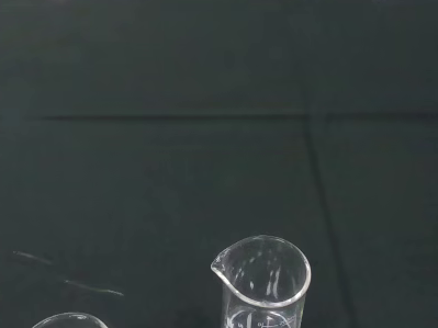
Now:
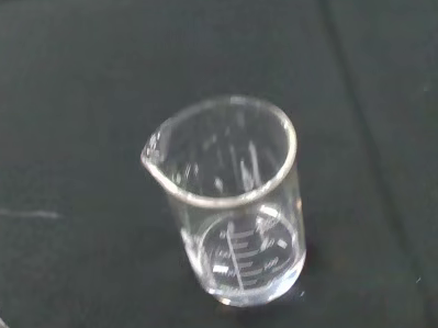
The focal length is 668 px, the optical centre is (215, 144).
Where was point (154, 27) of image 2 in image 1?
[191, 160]
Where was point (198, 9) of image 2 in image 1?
[223, 151]
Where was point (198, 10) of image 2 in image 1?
[223, 152]
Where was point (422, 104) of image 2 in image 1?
[377, 251]
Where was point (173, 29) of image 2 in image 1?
[205, 164]
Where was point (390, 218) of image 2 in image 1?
[353, 327]
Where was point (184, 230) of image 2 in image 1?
[229, 319]
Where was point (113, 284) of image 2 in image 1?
out of view
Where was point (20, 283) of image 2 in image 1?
out of view
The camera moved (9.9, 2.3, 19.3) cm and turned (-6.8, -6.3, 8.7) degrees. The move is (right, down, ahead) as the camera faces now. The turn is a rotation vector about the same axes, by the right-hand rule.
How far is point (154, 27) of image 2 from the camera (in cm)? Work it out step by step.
Match in image 1: (191, 160)
Lens distortion: small
Corrected for the turn = (191, 160) rotated by (6.8, 6.3, -8.7) degrees = (261, 79)
Parallax in x = 261 - 154 = 107 px
Pixels from centre = 261 - 215 = 46 px
Depth = (focal length × move right - pixels from centre × move ahead) / parallax = (668 × 9.9 - 46 × 19.3) / 107 = (6613.2 - 887.8) / 107 = 5725.4 / 107 = 53.5 cm
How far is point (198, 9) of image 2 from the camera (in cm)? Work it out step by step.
Match in image 1: (223, 151)
Lens distortion: small
Corrected for the turn = (223, 151) rotated by (6.8, 6.3, -8.7) degrees = (292, 64)
Parallax in x = 292 - 198 = 94 px
Pixels from centre = 292 - 215 = 77 px
Depth = (focal length × move right - pixels from centre × move ahead) / parallax = (668 × 9.9 - 77 × 19.3) / 94 = (6613.2 - 1486.1) / 94 = 5127.1 / 94 = 54.5 cm
